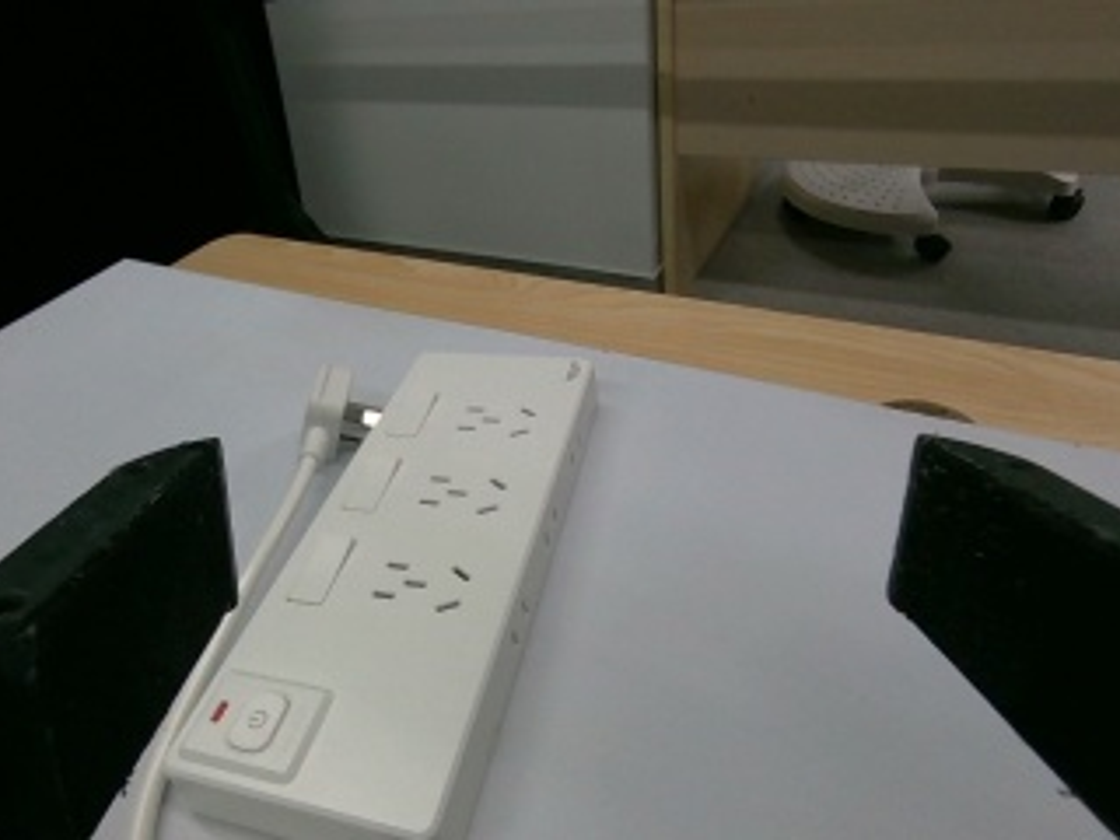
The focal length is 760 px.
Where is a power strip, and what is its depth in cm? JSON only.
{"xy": [334, 743], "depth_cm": 21.2}
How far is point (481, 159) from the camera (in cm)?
153.9
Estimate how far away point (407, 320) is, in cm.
45.3
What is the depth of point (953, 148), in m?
1.227
